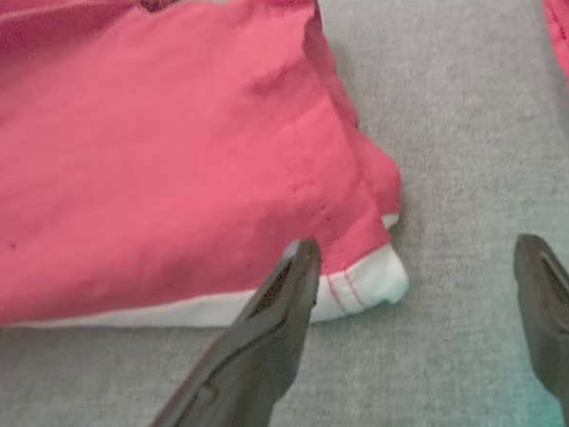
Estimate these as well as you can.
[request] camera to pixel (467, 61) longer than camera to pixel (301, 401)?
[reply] yes
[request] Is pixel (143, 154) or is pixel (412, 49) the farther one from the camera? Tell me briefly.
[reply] Seen from the camera, of pixel (143, 154) and pixel (412, 49) the further one is pixel (412, 49).
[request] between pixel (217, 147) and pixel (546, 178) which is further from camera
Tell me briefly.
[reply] Of the pair pixel (217, 147) and pixel (546, 178), the one farther out is pixel (217, 147).
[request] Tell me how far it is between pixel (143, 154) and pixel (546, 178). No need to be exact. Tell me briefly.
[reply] Measured in 3D, the distance from pixel (143, 154) to pixel (546, 178) is 12 cm.
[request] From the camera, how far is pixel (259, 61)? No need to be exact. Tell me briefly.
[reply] The z-distance from the camera to pixel (259, 61) is 17 cm.
